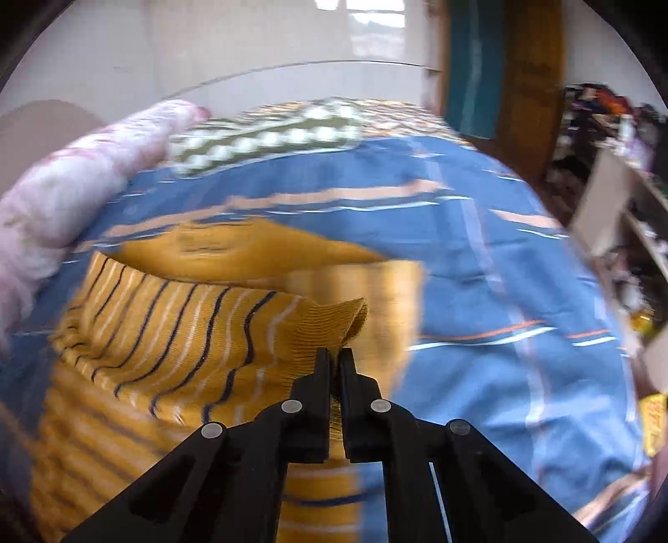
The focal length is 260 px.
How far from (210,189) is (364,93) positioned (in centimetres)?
169.0

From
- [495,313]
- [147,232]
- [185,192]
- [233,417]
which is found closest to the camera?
[233,417]

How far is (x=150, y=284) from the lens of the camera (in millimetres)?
211

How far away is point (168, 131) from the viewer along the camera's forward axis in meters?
0.648

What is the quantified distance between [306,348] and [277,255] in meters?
0.127

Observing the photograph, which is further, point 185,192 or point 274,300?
point 185,192

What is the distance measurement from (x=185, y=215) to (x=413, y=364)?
0.381 meters

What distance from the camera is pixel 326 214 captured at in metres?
0.304

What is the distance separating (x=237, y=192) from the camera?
1.211 ft

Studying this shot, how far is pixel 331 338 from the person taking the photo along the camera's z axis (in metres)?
0.133

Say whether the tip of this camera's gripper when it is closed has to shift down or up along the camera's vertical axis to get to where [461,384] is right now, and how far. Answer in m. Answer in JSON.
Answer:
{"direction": "down", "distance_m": 0.034}

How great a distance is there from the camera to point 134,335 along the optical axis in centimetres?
18.5

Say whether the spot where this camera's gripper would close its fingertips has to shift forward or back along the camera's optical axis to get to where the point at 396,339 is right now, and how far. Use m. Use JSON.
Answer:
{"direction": "forward", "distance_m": 0.042}

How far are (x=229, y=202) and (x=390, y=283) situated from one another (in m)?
0.282

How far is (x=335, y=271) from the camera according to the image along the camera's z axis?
0.204m

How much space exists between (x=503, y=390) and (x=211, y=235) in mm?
333

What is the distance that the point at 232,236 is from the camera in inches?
10.75

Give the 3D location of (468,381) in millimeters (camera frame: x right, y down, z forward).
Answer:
(102, 69, 160)

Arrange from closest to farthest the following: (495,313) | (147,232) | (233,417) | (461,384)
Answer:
(233,417)
(461,384)
(495,313)
(147,232)

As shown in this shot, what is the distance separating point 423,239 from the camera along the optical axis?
262mm

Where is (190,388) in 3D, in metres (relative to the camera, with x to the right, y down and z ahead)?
(-0.102, 0.074, 0.157)

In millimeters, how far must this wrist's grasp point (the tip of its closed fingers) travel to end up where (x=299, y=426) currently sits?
59

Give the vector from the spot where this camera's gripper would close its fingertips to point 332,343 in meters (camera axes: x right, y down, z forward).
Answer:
(0.000, -0.008, 0.002)

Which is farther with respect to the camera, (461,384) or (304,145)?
(304,145)

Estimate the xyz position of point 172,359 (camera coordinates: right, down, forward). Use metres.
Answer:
(-0.126, 0.058, 0.173)

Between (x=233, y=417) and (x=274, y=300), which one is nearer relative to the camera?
(x=233, y=417)

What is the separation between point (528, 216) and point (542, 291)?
0.163m
